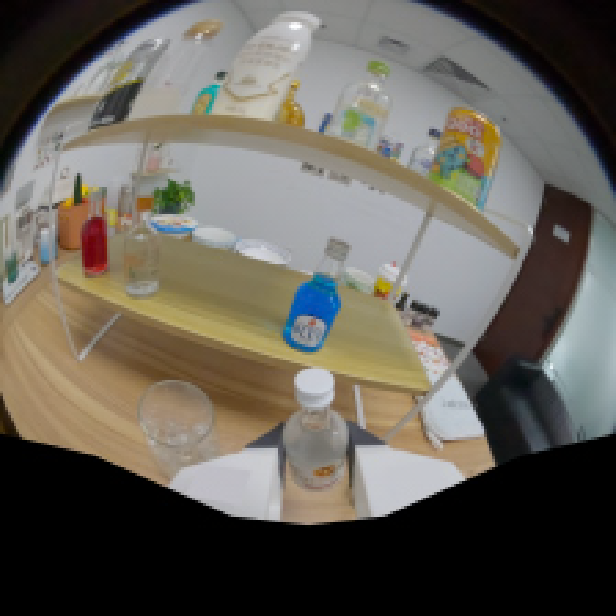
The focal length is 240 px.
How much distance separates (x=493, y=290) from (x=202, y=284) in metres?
2.940

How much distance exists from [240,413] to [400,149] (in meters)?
2.060

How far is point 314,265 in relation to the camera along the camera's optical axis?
82.32 inches

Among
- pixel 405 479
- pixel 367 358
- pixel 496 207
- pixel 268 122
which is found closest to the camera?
pixel 405 479

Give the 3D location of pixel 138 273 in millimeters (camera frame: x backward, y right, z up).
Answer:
(-180, -156, 33)

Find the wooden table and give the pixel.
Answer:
(83, 378)

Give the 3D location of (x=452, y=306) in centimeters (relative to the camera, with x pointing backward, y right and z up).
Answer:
(-226.0, 155.2, 3.3)

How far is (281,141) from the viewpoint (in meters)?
0.121

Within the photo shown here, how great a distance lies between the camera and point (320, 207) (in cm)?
182.7

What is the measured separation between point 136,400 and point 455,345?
9.941 feet

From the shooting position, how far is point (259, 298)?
268 millimetres

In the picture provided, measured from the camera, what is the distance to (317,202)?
5.915 feet

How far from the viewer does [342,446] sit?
106mm

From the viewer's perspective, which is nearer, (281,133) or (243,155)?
(281,133)

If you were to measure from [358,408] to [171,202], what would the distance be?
4.550 feet

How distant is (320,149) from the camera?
0.117 m

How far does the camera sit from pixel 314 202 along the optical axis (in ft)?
5.916

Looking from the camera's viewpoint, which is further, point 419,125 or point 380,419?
point 419,125
